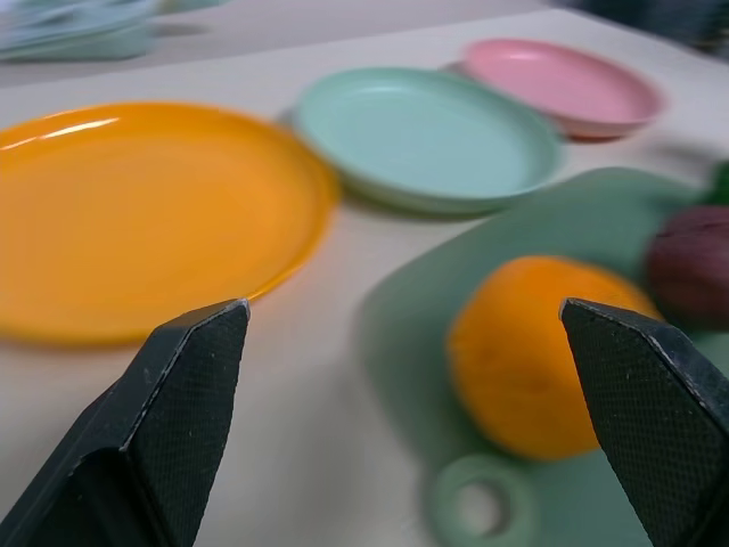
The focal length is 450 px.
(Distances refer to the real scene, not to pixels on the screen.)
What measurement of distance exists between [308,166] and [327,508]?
0.194 metres

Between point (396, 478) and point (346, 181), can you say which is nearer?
point (396, 478)

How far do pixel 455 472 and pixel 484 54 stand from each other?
45.7 cm

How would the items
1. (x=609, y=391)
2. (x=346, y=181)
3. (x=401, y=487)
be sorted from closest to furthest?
1. (x=609, y=391)
2. (x=401, y=487)
3. (x=346, y=181)

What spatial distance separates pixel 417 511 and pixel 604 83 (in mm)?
492

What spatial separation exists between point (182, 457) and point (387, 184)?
217mm

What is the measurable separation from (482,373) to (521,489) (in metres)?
0.049

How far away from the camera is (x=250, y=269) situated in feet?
0.734

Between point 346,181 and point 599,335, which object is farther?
point 346,181

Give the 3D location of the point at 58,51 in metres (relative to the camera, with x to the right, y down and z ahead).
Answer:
(-0.268, -0.196, 0.388)

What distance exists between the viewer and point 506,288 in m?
0.153

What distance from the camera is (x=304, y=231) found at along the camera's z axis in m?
0.244

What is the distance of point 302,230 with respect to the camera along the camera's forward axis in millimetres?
245

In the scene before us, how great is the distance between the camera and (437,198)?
266 mm

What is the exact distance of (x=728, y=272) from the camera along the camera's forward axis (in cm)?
19.0

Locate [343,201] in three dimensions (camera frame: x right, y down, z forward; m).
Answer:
(-0.013, -0.046, 0.282)

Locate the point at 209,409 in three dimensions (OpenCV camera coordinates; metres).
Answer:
(-0.027, 0.023, 0.078)

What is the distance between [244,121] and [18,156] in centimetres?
13.4

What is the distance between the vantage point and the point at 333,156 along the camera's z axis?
28.4 centimetres

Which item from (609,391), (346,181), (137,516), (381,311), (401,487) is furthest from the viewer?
(346,181)

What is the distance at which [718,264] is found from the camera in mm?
191

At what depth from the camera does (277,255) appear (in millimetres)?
231

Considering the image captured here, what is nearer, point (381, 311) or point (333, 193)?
point (381, 311)
